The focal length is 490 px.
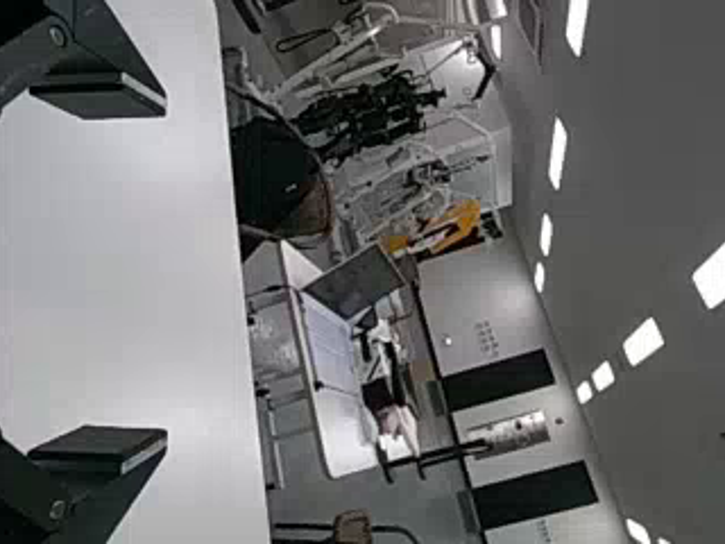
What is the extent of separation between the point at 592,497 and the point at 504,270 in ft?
11.81

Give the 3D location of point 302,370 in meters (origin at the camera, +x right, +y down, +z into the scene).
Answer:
(-0.136, 0.227, 1.143)

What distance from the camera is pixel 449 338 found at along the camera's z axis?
282.54 inches

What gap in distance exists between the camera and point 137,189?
515mm

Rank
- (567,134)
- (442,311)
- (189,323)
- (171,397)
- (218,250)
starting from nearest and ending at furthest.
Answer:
(171,397) → (189,323) → (218,250) → (567,134) → (442,311)

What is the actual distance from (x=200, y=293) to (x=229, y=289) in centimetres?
7.6

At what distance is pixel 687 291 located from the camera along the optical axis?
11.565 feet

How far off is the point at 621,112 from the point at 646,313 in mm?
1899

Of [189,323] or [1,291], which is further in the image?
[189,323]

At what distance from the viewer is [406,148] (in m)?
5.16

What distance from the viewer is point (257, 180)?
4.944ft

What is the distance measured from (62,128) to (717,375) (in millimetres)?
4258

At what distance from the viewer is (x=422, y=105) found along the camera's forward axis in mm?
3167

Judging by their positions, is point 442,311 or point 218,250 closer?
point 218,250

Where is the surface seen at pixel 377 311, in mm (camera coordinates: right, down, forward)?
(50, 129, 1604)

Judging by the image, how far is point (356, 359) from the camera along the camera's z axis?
1.51 meters

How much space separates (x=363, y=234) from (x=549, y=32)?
2.85 metres

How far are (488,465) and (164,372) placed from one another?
24.918 feet

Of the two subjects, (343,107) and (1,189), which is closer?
(1,189)

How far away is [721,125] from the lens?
256.5 cm

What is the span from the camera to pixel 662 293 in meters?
3.94

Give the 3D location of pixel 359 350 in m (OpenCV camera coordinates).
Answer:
(-0.009, 0.242, 1.528)

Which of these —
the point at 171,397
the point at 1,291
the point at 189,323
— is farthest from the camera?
the point at 189,323
